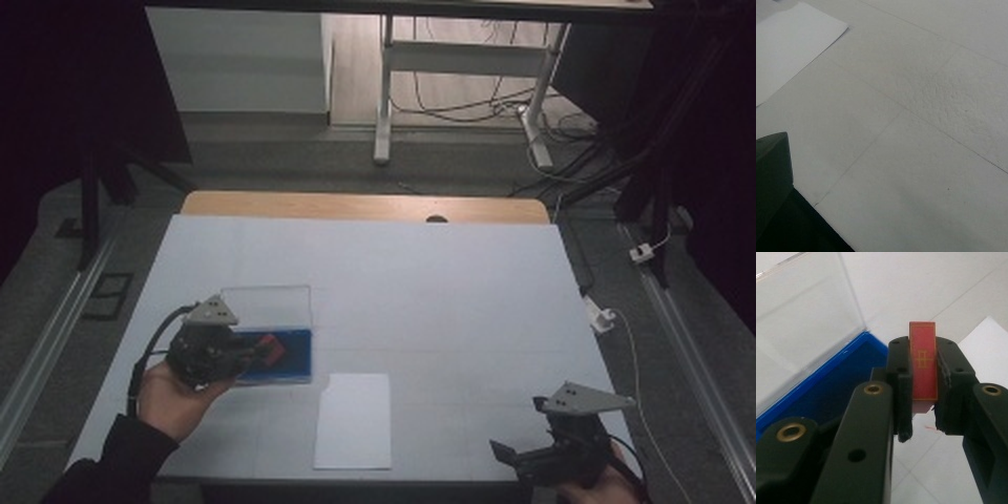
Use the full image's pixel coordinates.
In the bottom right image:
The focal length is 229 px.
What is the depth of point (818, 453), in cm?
6.5
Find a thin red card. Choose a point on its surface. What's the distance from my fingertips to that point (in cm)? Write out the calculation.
Where the fingertips would meet: pixel (914, 368), depth ≈ 10.8 cm
Thin red card: pixel (923, 360), depth ≈ 10.4 cm
Ahead = object depth - fingertip depth = 10.4 - 10.8 = -0.4 cm
Right of the fingertips ≈ 0.4 cm
Down from the fingertips ≈ -0.3 cm
Distance = √(ahead² + right² + down²) = √((-0.4)² + 0.4² + (-0.3)²) = 0.6 cm
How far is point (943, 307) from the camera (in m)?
0.271
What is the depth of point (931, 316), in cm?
26.2
